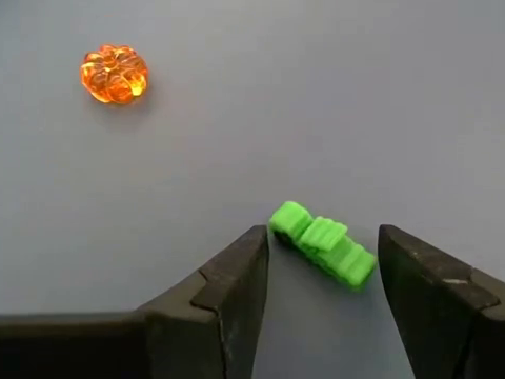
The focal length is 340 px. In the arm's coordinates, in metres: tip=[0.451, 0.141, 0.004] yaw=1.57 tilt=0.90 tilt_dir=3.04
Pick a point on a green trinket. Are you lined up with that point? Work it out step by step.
Green trinket: pixel (321, 242)
Going straight down, the gripper lands at: (321, 243)
Offset right in the image ≈ -0.003 m
Offset up in the image ≈ -0.006 m
Image right, in the arm's axes = (cos(yaw), sin(yaw)) = (cos(1.57), sin(1.57)) = (0.001, 1.000)
Image up, in the arm's axes = (-sin(yaw), cos(yaw)) = (-1.000, 0.001)
Move = offset right · image right + offset up · image up = -0.003 · (0.001, 1.000) + (-0.006) · (-1.000, 0.001) = (0.006, -0.003) m
New position = tip + move = (0.451, 0.141) + (0.006, -0.003) = (0.457, 0.138) m
Distance to move = √(0.006² + (-0.003)²) = 0.007 m
Lined up (within 0.02 m)? 0.007 < 0.02, so yes
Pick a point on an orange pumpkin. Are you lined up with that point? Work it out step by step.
Orange pumpkin: pixel (116, 72)
Going straight down, the gripper lands at: (321, 243)
Offset right in the image ≈ -0.075 m
Offset up in the image ≈ 0.058 m
Image right, in the arm's axes = (cos(yaw), sin(yaw)) = (cos(1.57), sin(1.57)) = (0.001, 1.000)
Image up, in the arm's axes = (-sin(yaw), cos(yaw)) = (-1.000, 0.001)
Move = offset right · image right + offset up · image up = -0.075 · (0.001, 1.000) + 0.058 · (-1.000, 0.001) = (-0.058, -0.075) m
New position = tip + move = (0.451, 0.141) + (-0.058, -0.075) = (0.393, 0.066) m
Distance to move = √((-0.058)² + (-0.075)²) = 0.095 m
Lined up (within 0.02 m)? 0.095 ≥ 0.02, so no
